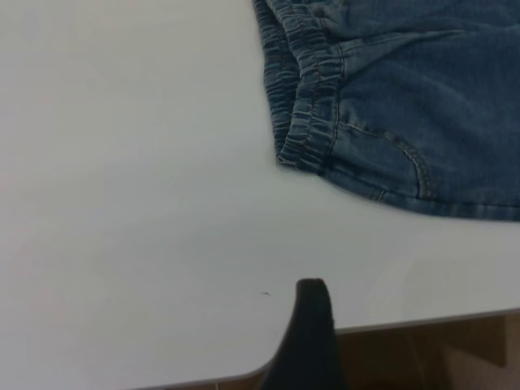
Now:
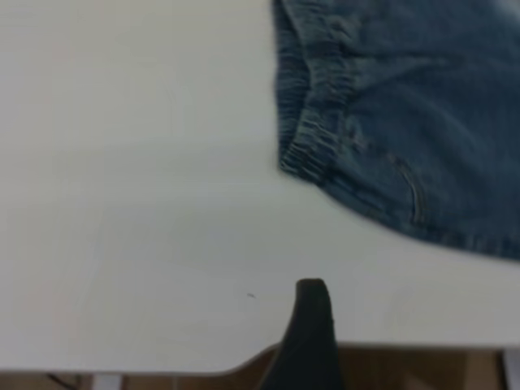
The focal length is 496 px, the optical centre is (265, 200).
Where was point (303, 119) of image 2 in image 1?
[296, 110]
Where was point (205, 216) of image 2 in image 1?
[212, 219]
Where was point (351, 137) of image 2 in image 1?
[346, 122]
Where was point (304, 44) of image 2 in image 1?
[288, 35]
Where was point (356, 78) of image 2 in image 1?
[344, 62]
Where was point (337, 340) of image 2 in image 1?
[355, 325]
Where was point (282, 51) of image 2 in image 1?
[268, 46]
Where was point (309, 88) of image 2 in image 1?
[299, 79]
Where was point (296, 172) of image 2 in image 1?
[296, 164]
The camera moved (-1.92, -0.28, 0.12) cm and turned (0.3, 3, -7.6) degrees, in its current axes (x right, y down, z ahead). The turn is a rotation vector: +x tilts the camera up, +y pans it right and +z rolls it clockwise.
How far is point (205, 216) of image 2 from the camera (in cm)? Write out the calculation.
Match in image 1: (212, 219)
Lens distortion: small
Corrected for the turn = (212, 219) rotated by (-0.3, -3, 7.6) degrees = (183, 213)
Shift in x = 183 - 205 = -22 px
Pixels from centre = 183 - 265 = -82 px
Depth = (focal length * move right - pixels from centre * move ahead) / shift = (496 * (-1.92) - (-82) * 0.12) / (-22) = (-952.32 - (-9.84)) / (-22) = -942.48 / (-22) = 42.8 cm
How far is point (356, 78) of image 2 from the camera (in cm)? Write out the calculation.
Match in image 1: (344, 62)
Lens distortion: small
Corrected for the turn = (344, 62) rotated by (-0.3, -3, 7.6) degrees = (335, 76)
Shift in x = 335 - 356 = -21 px
Pixels from centre = 335 - 265 = 70 px
Depth = (focal length * move right - pixels from centre * move ahead) / shift = (496 * (-1.92) - 70 * 0.12) / (-21) = (-952.32 - 8.4) / (-21) = -960.72 / (-21) = 45.7 cm
